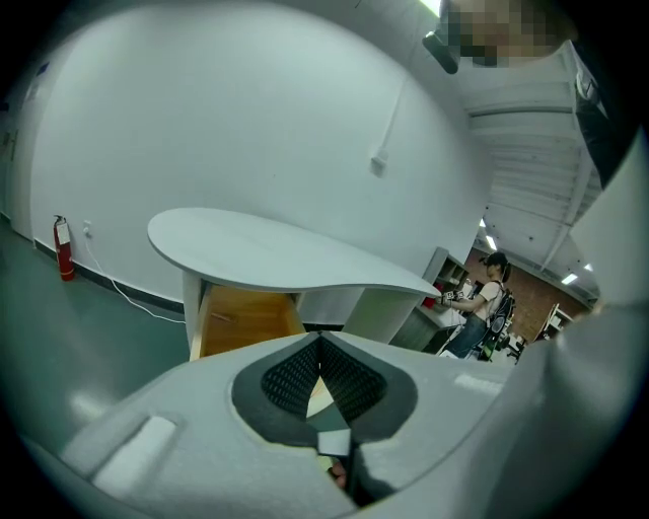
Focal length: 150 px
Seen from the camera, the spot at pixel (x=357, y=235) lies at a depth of 95 centimeters.
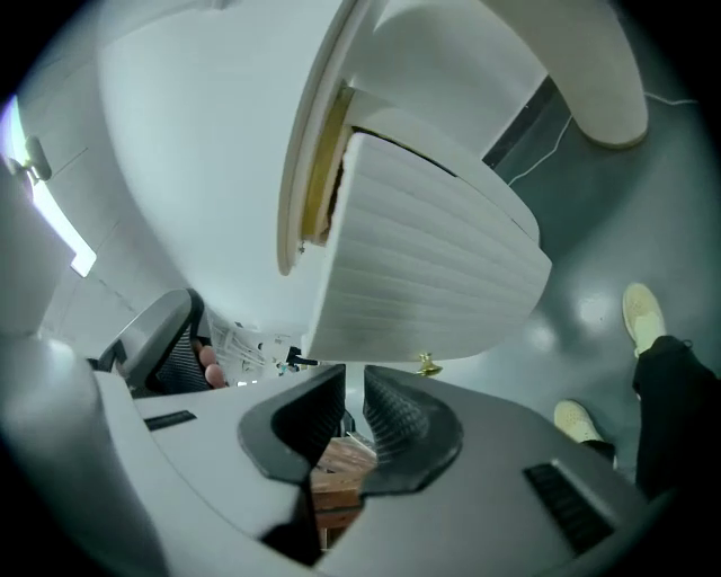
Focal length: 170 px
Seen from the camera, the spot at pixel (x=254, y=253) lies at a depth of 119 centimeters.
